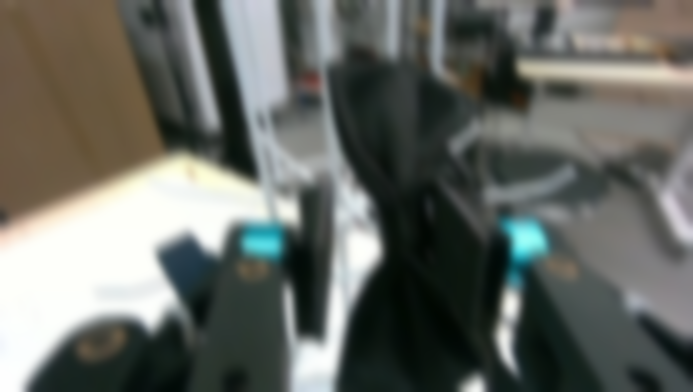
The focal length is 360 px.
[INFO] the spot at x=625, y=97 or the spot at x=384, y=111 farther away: The spot at x=625, y=97.
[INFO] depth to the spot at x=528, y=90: 8.3 ft.
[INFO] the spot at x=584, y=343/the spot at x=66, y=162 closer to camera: The spot at x=584, y=343.
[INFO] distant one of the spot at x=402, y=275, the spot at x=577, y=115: The spot at x=577, y=115.
